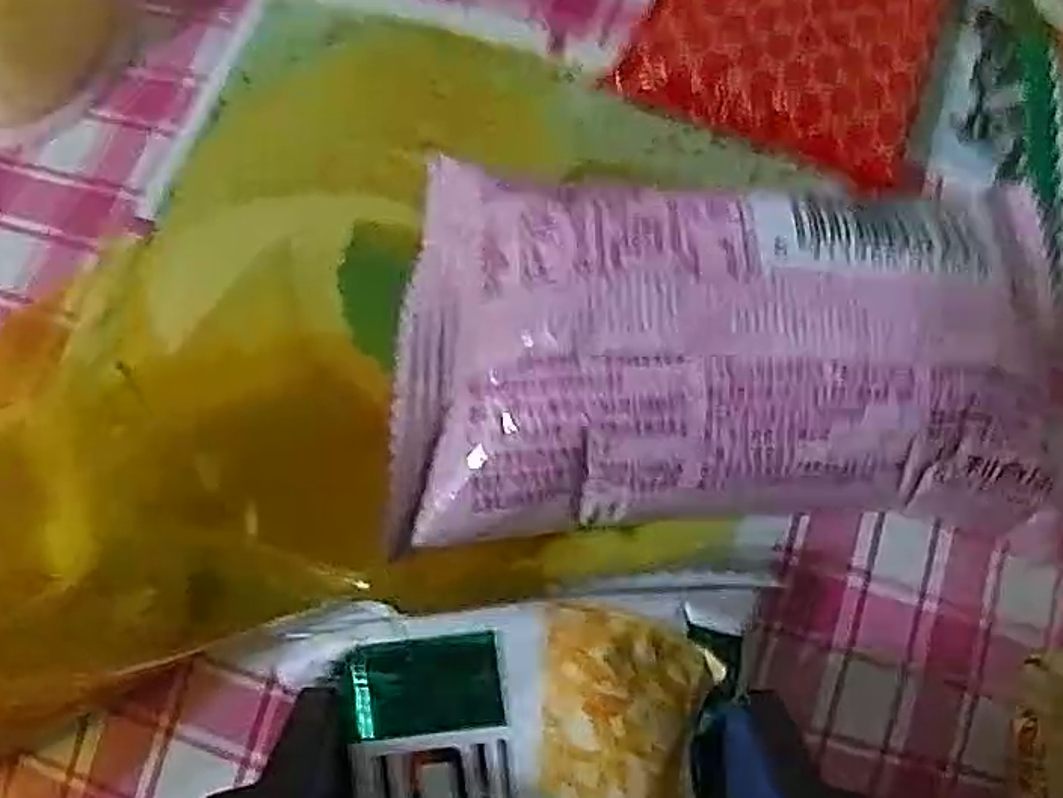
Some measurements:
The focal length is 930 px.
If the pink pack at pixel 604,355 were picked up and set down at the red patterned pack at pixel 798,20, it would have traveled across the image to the right.
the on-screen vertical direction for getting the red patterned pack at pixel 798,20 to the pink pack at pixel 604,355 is down
